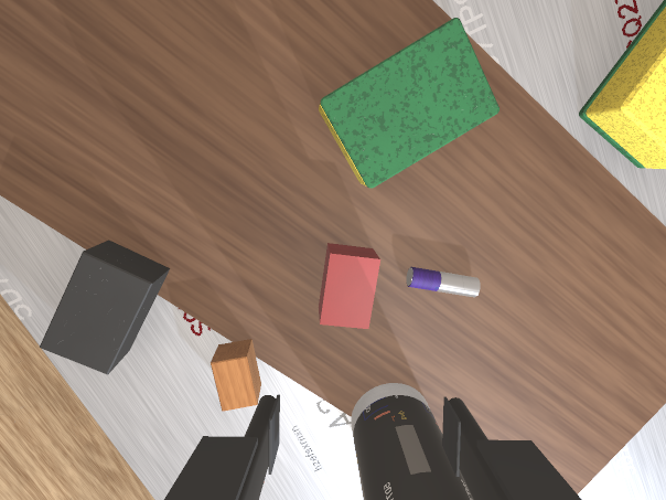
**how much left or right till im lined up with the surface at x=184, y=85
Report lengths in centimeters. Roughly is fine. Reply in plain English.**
Measured left/right from the fingertips, the surface at x=184, y=85 sits 10 cm to the left.

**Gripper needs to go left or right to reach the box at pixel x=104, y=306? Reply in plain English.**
With the gripper as reference, the box at pixel x=104, y=306 sits to the left.

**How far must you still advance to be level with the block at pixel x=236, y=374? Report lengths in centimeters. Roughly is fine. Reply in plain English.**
The forward distance from the fingertips along the approach axis to the block at pixel x=236, y=374 is 10 cm.

